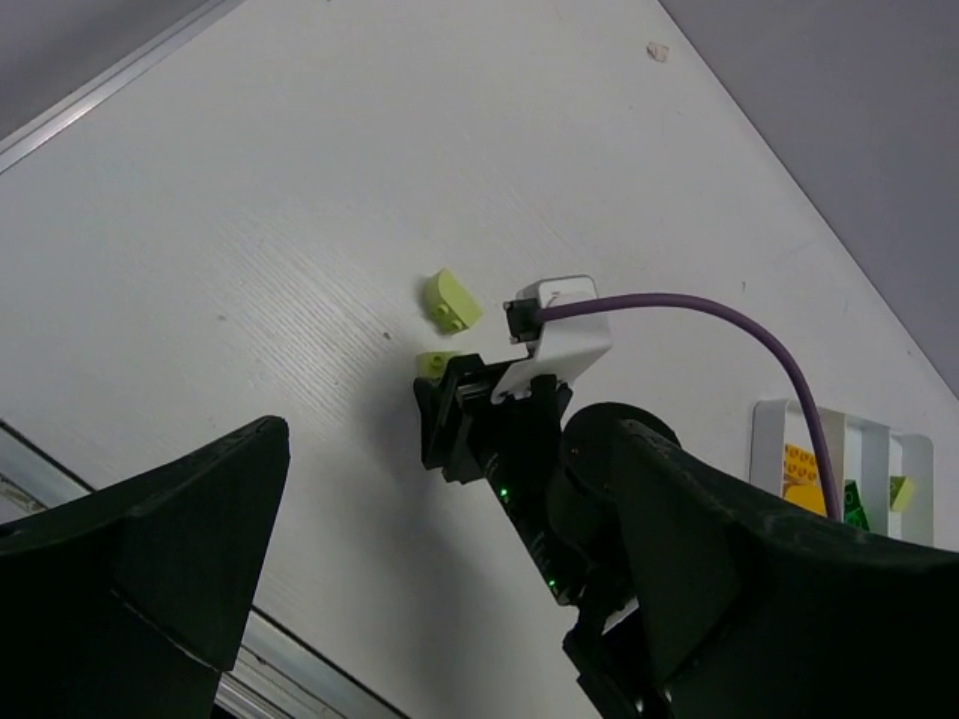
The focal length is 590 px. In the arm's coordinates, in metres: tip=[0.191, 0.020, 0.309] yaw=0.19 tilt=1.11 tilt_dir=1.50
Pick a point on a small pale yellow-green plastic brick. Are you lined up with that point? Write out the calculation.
Small pale yellow-green plastic brick: at (454, 310)
Where the gripper would land if it went straight down: (267, 449)
Offset right in the picture: about 0.127 m
Offset up in the picture: about 0.106 m
Picture right, in the arm's axes = (cos(yaw), sin(yaw)) = (cos(0.19), sin(0.19)) = (0.982, 0.189)
Picture up, in the arm's axes = (-sin(yaw), cos(yaw)) = (-0.189, 0.982)
Move = offset right * picture right + offset up * picture up = 0.127 * (0.982, 0.189) + 0.106 * (-0.189, 0.982) = (0.105, 0.128) m
Target = tip + move = (0.191, 0.020) + (0.105, 0.128) = (0.296, 0.148) m
Distance to move = sqrt(0.105^2 + 0.128^2) = 0.166 m
Lined up (within 0.02 m)? 0.166 >= 0.02, so no
